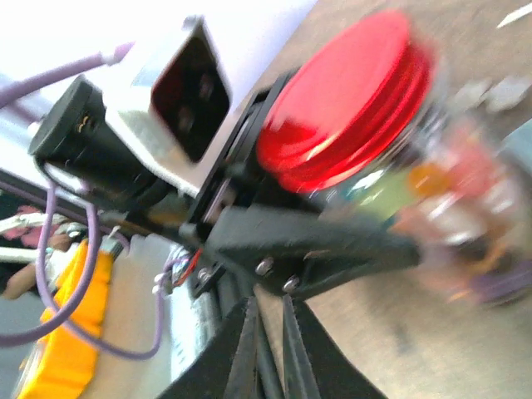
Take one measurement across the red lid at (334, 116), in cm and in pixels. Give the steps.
True size ≈ 5.6 cm
Edge pixels: (277, 174), (412, 39)
Size in pixels = √((412 − 277)² + (174 − 39)²) = 191 px
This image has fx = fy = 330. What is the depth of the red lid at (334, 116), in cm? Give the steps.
Distance from the camera = focal length × true size ÷ size in pixels = 330 × 5.6 ÷ 191 = 9.7 cm
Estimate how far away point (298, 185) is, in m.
0.115
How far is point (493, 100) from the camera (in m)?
0.199
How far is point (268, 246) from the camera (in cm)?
12.9
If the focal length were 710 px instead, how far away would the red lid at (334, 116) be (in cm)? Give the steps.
Distance from the camera = focal length × true size ÷ size in pixels = 710 × 5.6 ÷ 191 = 20.8 cm
